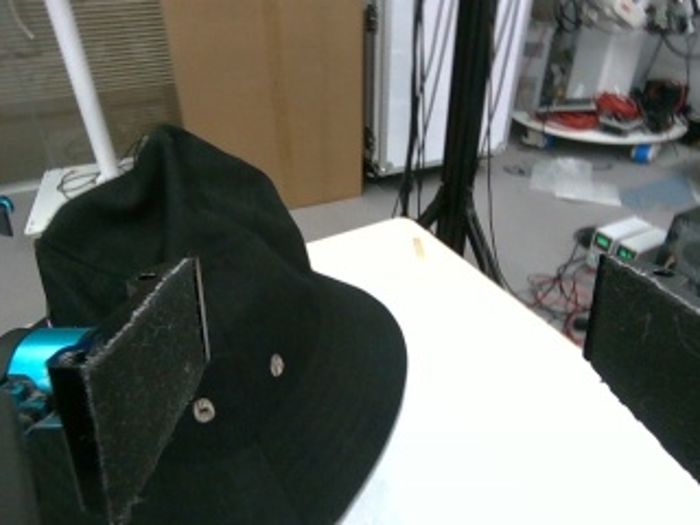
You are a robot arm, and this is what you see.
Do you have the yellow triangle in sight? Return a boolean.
False

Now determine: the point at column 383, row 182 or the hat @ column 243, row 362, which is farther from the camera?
The point at column 383, row 182

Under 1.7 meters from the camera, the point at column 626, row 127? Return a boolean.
False

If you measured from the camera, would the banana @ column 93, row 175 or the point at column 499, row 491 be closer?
Not in the image

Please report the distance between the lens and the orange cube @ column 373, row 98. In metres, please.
No orange cube in view

